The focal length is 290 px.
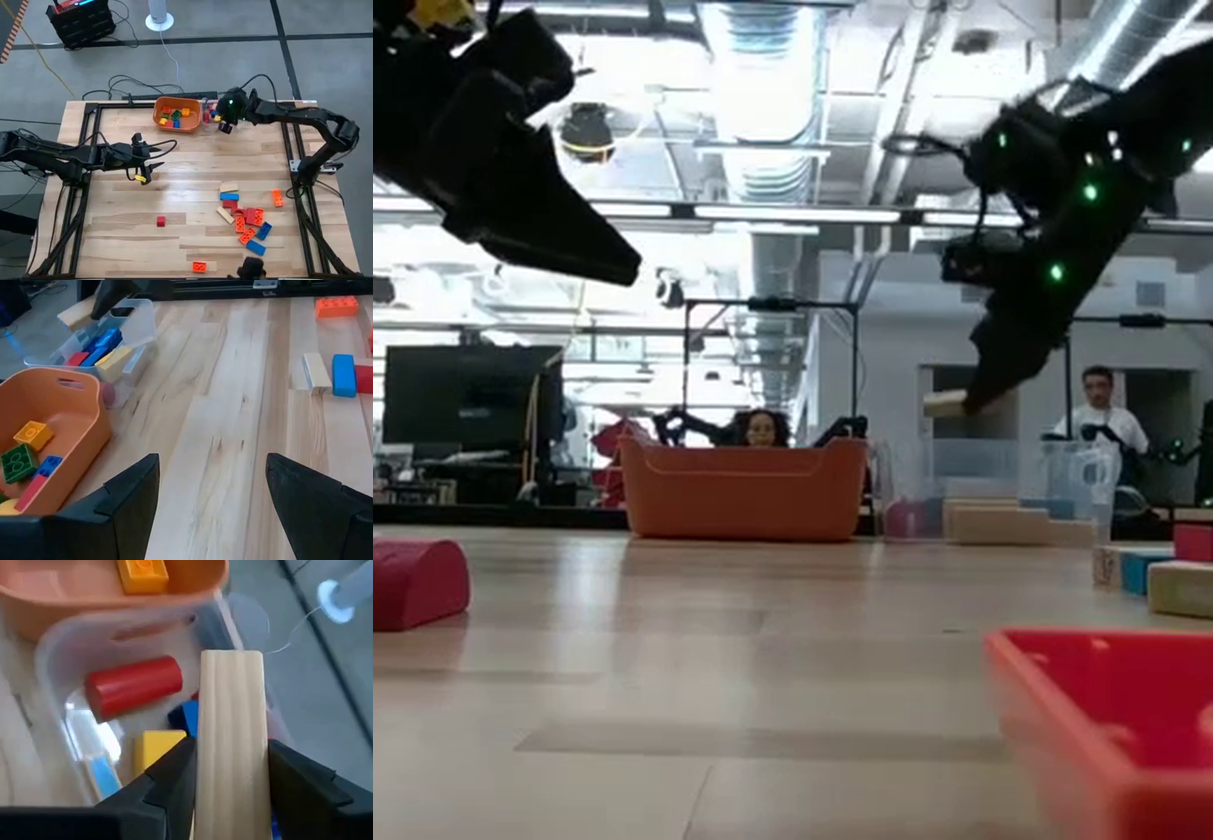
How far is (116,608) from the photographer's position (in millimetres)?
148

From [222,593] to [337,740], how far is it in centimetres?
144.3

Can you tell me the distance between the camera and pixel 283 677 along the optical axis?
1358mm

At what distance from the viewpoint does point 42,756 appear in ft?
0.61

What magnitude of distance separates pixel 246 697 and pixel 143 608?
83mm

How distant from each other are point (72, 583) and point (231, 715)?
0.18 meters

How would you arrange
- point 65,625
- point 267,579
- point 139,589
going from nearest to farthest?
1. point 65,625
2. point 139,589
3. point 267,579

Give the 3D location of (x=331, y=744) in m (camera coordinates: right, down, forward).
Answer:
(0.714, 0.216, 1.364)

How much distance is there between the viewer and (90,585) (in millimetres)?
227

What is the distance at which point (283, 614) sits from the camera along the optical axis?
1.47m

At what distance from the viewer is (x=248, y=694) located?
0.10 meters

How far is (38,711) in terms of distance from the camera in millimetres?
193

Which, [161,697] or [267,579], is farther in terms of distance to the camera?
[267,579]

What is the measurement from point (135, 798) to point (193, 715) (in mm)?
132

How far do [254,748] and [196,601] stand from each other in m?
0.10

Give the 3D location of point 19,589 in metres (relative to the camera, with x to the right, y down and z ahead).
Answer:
(-0.118, -0.078, 0.207)

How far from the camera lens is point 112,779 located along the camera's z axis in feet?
0.56

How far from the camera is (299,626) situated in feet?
4.92

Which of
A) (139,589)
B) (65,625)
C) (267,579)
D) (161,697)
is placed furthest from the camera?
(267,579)

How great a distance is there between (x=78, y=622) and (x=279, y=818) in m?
0.12

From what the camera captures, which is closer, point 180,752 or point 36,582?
point 180,752

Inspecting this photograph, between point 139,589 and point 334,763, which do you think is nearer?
point 139,589

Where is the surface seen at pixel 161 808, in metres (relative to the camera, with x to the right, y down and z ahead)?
(-0.005, 0.023, 0.061)
